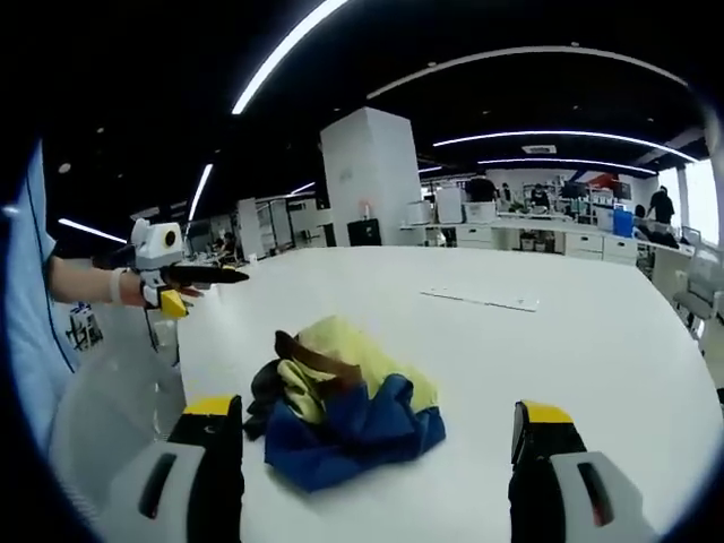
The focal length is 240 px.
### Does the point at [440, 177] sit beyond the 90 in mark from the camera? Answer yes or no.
yes

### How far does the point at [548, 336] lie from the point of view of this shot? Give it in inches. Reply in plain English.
It's roughly 12.7 in from the lens.

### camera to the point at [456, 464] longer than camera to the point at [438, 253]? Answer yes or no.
no

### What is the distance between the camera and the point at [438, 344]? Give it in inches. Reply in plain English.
Depth: 14.6 in.

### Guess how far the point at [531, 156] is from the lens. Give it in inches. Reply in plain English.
Estimated at 179.2 in.

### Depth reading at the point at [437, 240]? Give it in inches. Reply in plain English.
It's 125.8 in away.

